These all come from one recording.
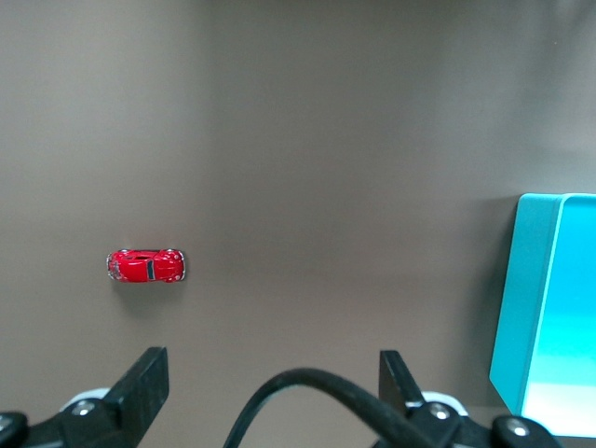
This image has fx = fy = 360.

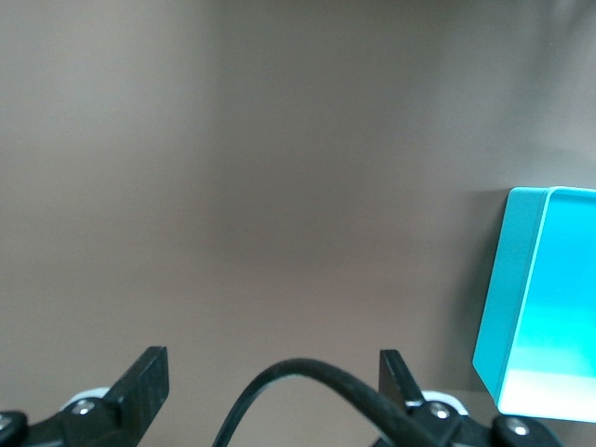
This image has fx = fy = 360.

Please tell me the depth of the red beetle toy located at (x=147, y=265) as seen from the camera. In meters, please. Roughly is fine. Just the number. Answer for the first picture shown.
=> 0.44
